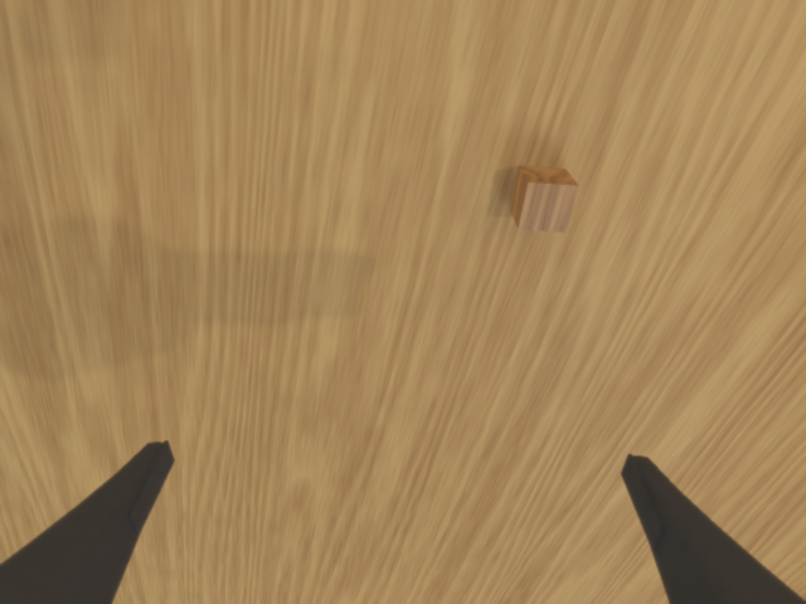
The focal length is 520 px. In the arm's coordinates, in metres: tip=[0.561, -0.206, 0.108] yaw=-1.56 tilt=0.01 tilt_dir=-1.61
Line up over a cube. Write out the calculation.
Cube: at (543, 199)
Where the gripper would land: (402, 219)
Gap right in the picture ≈ 0.056 m
Gap up in the picture ≈ 0.020 m
Picture right, in the arm's axes = (cos(yaw), sin(yaw)) = (cos(-1.56), sin(-1.56)) = (0.011, -1.000)
Picture up, in the arm's axes = (-sin(yaw), cos(yaw)) = (1.000, 0.011)
Move = gap right × picture right + gap up × picture up = 0.056 × (0.011, -1.000) + 0.020 × (1.000, 0.011) = (0.021, -0.056) m
Goal = tip + move = (0.561, -0.206) + (0.021, -0.056) = (0.582, -0.262) m
Distance to move = √(0.021² + (-0.056)²) = 0.060 m
Lined up already (within 0.02 m)? 0.060 ≥ 0.02, so no
